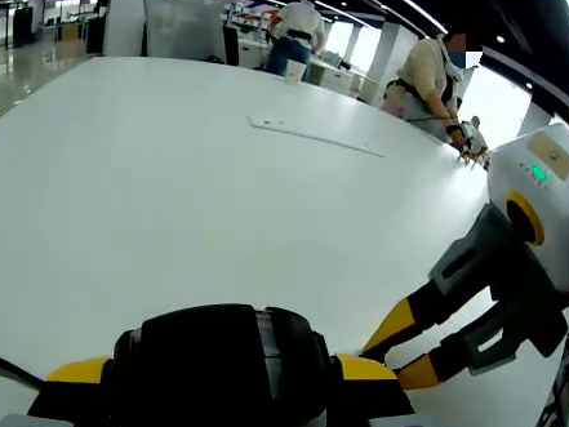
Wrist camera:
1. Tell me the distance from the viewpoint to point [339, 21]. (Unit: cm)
I'd estimate 518.2 centimeters.
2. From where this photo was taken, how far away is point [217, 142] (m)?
Roughly 0.361 meters from the viewpoint.
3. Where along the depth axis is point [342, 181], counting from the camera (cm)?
Close to 39.9 centimeters.
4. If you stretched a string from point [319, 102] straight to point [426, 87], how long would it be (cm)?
Straight line: 76.1 centimeters.
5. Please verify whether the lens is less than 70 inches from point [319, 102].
Yes.
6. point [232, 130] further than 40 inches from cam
No.
